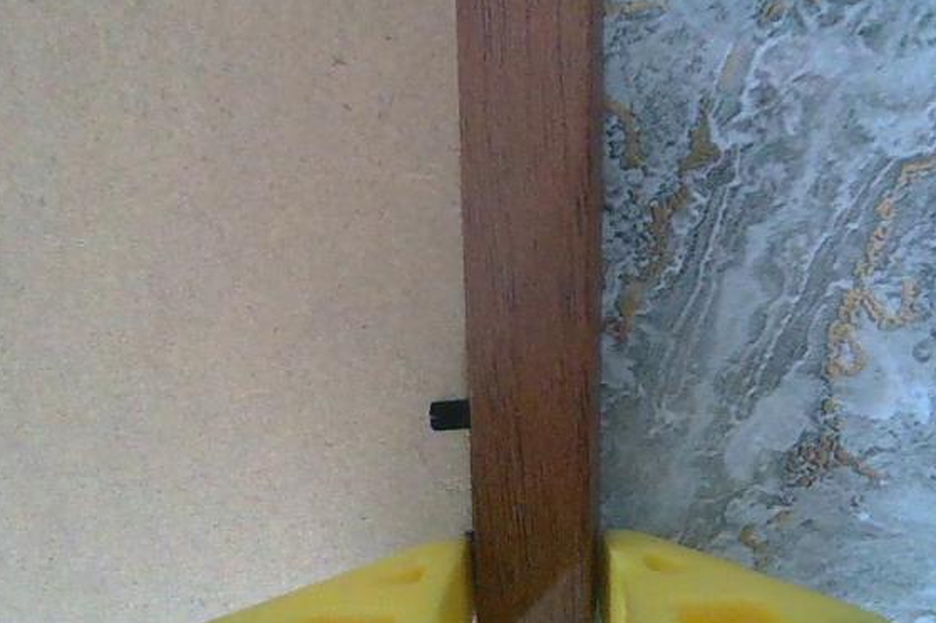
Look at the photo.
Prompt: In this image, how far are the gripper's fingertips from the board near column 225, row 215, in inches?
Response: 2.7

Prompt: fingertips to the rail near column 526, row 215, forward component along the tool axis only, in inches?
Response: 0.3

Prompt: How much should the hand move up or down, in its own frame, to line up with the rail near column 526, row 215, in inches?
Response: 1.9 up

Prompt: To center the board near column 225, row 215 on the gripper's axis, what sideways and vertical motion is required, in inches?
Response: 1.8 left; 1.7 up

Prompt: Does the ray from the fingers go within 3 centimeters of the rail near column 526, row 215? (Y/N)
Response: N

